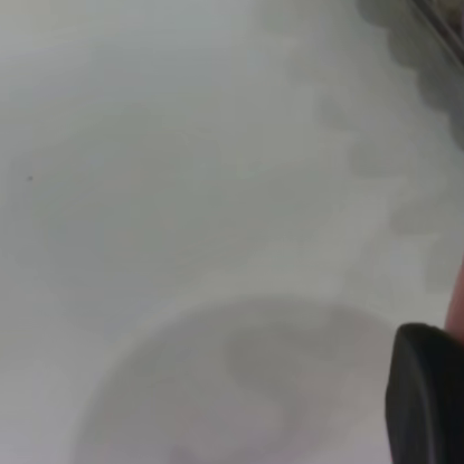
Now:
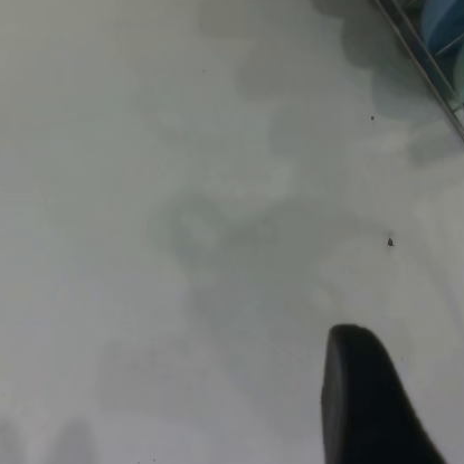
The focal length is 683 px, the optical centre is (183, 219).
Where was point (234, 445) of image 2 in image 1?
out of view
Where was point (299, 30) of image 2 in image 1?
[444, 169]
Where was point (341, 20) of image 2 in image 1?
out of view
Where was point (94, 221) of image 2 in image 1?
[262, 353]
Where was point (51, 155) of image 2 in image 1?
[221, 288]
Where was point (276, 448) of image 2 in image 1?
out of view
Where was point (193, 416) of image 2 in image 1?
out of view
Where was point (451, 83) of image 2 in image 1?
out of view
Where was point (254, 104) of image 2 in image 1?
[406, 239]
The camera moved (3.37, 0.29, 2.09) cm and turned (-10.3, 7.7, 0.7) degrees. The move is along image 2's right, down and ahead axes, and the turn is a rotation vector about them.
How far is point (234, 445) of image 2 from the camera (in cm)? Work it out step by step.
In image 1: out of view, so can't triangulate
Depth ≈ 29.8 cm
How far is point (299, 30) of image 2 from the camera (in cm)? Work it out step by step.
In image 1: (444, 169)
Lens distortion: small
With the camera's turn undone = (444, 169) rotated by (10.3, -7.7, -0.7) degrees = (348, 44)
Shift in x = 348 - 299 = 49 px
Pixels from centre = 348 - 183 = 165 px
Depth = (focal length × move right - pixels from centre × move ahead) / shift = (683 × 3.37 - 165 × 2.09) / 49 = (2301.71 - 344.85) / 49 = 1956.86 / 49 = 39.9 cm
